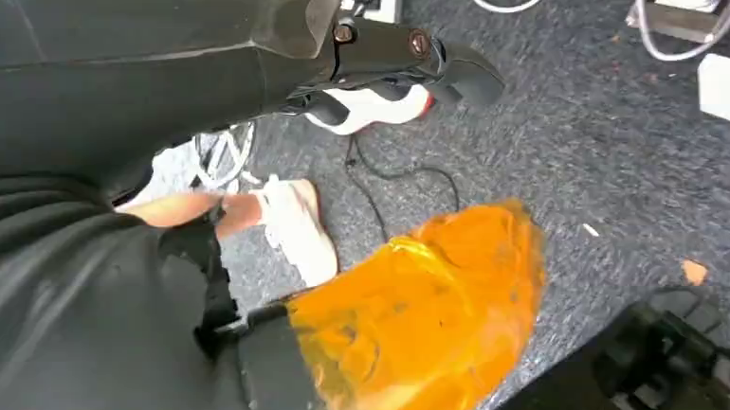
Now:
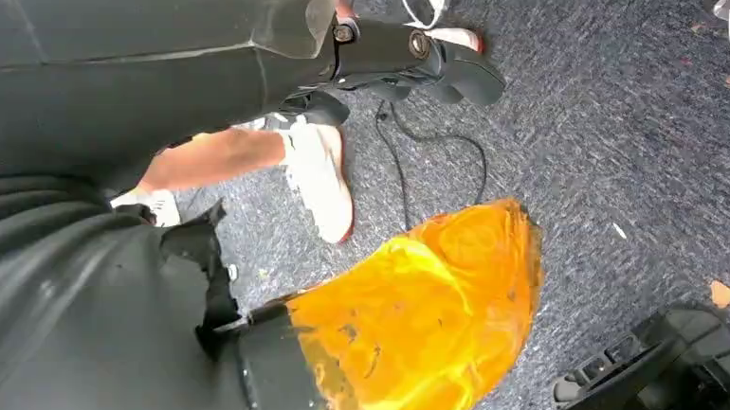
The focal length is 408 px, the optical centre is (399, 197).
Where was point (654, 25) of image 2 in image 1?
[580, 40]
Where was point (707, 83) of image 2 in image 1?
[636, 83]
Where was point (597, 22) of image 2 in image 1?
[531, 45]
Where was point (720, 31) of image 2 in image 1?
[636, 37]
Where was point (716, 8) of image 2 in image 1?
[628, 19]
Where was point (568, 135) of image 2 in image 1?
[526, 150]
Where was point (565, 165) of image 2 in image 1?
[529, 177]
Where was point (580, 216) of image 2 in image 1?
[553, 223]
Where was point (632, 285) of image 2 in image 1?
[614, 279]
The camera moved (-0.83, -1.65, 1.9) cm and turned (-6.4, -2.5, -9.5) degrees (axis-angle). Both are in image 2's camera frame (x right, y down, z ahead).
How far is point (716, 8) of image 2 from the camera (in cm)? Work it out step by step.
Match in image 1: (628, 19)
Lens distortion: small
Without the rotation = (628, 19) rotated by (6.4, 2.5, 9.5) degrees = (698, 2)
Shift in x = 698 - 716 = -18 px
Pixels from centre = 698 - 399 = 299 px
Depth = (focal length * move right - pixels from centre * move ahead) / shift = (408 * (-0.83) - 299 * 1.9) / (-18) = (-338.64 - 568.1) / (-18) = -906.74 / (-18) = 50.4 cm
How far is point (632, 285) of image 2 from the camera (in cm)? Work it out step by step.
Match in image 1: (614, 279)
Lens distortion: small
Without the rotation = (614, 279) rotated by (6.4, 2.5, 9.5) degrees = (619, 270)
Shift in y = 270 - 285 = -15 px
Pixels from centre = 270 - 197 = 73 px
Depth = (focal length * move down - pixels from centre * move ahead) / shift = (408 * (-1.65) - 73 * 1.9) / (-15) = (-673.2 - 138.7) / (-15) = -811.9 / (-15) = 54.1 cm
